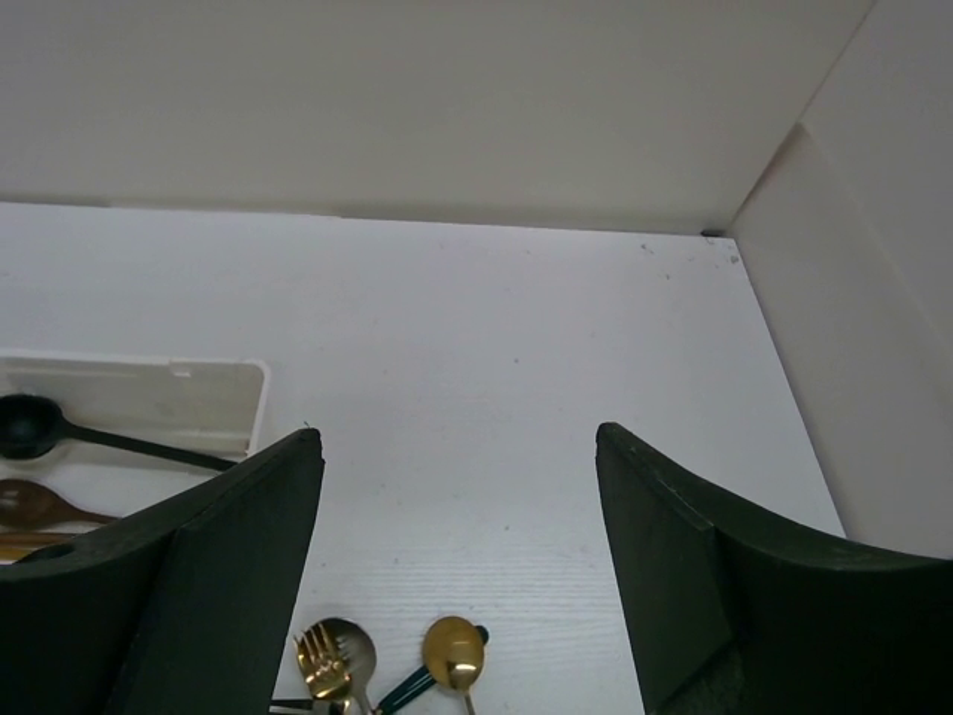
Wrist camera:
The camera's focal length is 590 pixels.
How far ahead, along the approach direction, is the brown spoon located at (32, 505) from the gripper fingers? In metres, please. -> The fingertips would draw level with the brown spoon located at (32, 505) after a forward move of 0.101 meters.
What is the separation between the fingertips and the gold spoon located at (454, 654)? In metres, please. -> The Euclidean distance from the gripper fingertips to the gold spoon located at (454, 654) is 0.291 meters.
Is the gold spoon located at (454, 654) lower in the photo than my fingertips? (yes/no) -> Yes.
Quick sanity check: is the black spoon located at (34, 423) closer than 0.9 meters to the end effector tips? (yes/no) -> yes
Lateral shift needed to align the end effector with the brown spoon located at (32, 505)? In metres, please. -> The side offset from the fingertips to the brown spoon located at (32, 505) works out to 0.301 meters to the left.
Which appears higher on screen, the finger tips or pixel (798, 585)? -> The finger tips are higher in the photo.
